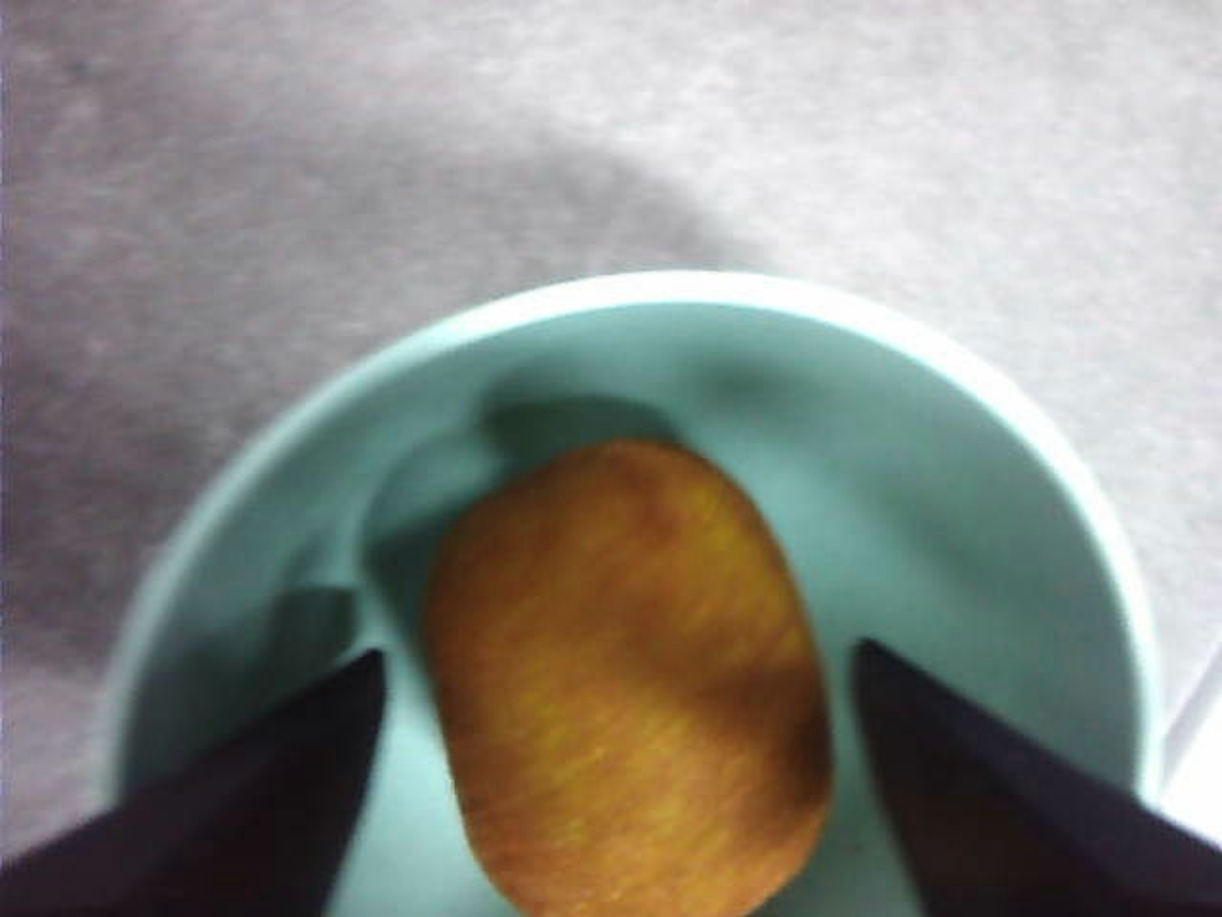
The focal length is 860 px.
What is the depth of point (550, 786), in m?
0.104
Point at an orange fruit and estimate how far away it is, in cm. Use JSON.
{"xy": [627, 679], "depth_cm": 10.2}
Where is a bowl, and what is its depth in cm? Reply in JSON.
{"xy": [993, 497], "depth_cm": 10.9}
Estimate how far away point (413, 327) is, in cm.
14.2
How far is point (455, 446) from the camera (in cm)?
13.2
